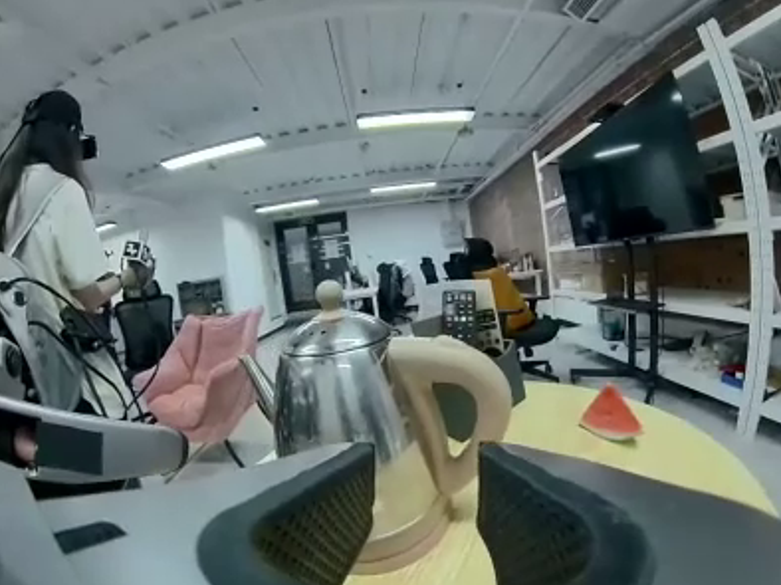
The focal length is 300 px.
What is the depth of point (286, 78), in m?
2.29
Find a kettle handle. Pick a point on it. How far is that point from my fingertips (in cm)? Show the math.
Where the fingertips would meet: pixel (407, 437), depth ≈ 10.7 cm
Kettle handle: pixel (421, 363), depth ≈ 23.1 cm
Ahead = object depth − fingertip depth = 23.1 − 10.7 = 12.4 cm
Right of the fingertips ≈ 0.3 cm
Down from the fingertips ≈ 0.0 cm
Straight-line distance = √(ahead² + right² + down²) = √(12.4² + 0.3² + 0.0²) = 12.4 cm
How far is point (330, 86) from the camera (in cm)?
257.4
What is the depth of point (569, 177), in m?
2.02
